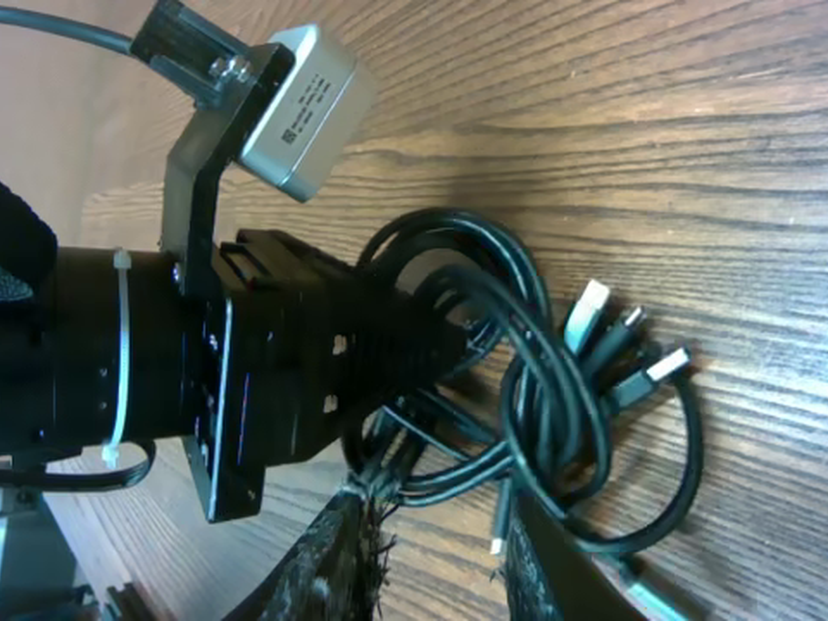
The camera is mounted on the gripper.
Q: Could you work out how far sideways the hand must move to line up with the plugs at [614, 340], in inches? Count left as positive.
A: -2.1
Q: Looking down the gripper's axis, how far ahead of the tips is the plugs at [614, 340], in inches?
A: 3.5
